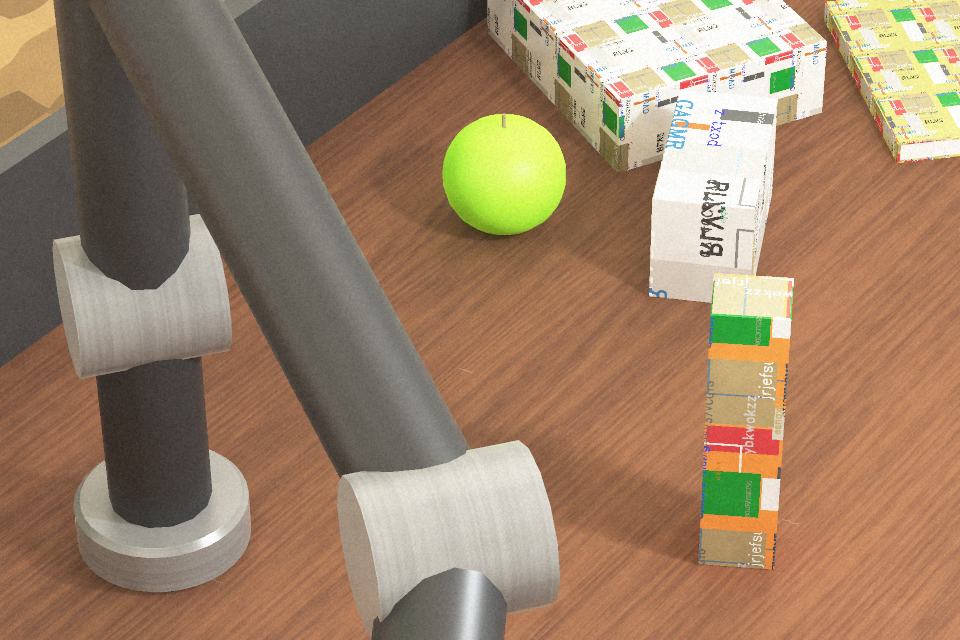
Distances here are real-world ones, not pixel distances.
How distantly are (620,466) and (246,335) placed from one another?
0.896 feet

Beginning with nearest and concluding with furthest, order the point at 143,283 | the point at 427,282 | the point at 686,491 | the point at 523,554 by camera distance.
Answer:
the point at 523,554 → the point at 143,283 → the point at 686,491 → the point at 427,282

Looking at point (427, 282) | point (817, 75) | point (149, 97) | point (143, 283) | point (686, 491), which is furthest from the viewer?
point (817, 75)

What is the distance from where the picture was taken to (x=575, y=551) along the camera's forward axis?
1.82m

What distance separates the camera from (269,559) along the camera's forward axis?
5.967 feet

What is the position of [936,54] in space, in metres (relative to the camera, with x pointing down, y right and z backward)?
(-0.193, 0.331, -2.218)

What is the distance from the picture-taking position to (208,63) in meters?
1.50

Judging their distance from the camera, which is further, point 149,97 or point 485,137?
point 485,137

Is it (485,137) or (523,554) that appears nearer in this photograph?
(523,554)

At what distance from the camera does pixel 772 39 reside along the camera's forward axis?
215.1 centimetres

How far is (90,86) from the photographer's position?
1.61 metres

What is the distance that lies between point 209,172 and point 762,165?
60.2 cm

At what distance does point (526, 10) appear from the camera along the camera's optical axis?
7.203 ft

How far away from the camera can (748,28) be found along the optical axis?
2.16 meters

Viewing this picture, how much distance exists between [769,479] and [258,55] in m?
0.52

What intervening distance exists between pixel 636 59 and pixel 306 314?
73.4cm

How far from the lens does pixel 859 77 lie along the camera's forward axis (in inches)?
86.89

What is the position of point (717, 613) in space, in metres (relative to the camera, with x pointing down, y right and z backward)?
(0.171, 0.138, -1.779)

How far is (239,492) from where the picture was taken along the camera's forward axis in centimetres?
181.4

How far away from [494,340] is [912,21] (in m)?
0.47

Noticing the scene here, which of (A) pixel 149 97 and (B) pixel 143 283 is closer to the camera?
(A) pixel 149 97

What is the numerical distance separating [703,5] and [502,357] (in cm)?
36.2

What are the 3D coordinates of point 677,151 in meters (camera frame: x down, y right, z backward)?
(-0.111, 0.130, -2.010)
